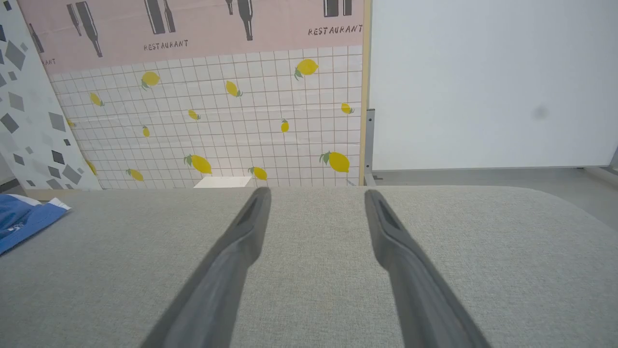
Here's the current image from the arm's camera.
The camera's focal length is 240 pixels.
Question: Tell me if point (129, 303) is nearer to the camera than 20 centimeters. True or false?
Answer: false

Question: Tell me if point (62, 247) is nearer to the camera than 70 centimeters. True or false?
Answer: true

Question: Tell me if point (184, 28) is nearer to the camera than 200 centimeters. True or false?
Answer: true

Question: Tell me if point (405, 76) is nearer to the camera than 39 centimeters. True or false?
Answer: false

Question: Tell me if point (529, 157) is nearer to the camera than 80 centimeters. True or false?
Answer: false

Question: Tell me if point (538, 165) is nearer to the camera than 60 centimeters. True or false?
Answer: false

